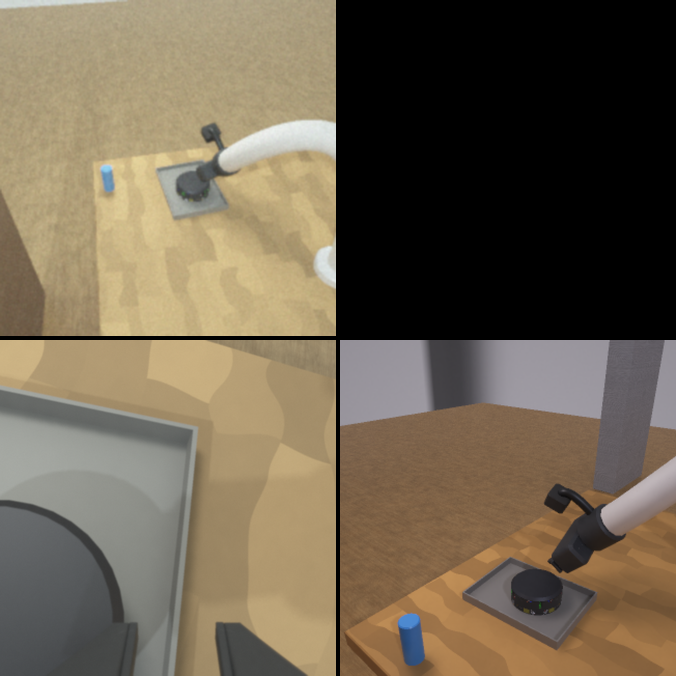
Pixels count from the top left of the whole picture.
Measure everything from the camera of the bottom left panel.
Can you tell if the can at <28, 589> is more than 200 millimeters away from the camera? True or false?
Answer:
false
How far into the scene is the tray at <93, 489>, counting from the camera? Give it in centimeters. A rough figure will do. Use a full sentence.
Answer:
In this image, the depth of the tray at <93, 489> is roughly 18 centimeters.
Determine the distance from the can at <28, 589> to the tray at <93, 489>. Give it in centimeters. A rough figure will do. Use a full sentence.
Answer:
The direct distance between the can at <28, 589> and the tray at <93, 489> works out to 6 centimeters.
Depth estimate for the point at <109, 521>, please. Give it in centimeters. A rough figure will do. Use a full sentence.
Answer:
Relative to the camera, the point at <109, 521> sits at a depth of 17 centimeters.
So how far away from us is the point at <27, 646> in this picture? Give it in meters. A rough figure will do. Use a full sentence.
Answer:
The point at <27, 646> has a depth from the camera of 0.12 meters.
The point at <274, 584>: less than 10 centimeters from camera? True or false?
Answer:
false
